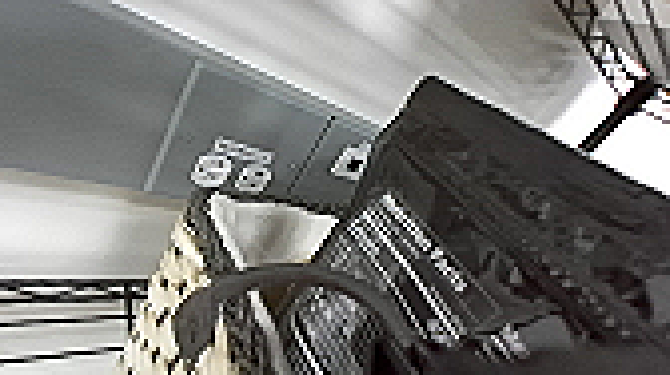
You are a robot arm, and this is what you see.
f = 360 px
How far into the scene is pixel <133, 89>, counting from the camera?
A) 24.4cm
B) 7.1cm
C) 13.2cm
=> A
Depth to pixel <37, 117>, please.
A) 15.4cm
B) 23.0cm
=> B
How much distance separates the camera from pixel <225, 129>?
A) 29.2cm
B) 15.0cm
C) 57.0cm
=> A
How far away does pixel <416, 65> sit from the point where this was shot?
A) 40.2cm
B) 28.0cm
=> A
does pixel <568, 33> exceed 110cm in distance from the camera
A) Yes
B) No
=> B
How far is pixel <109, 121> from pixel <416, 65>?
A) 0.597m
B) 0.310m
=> B
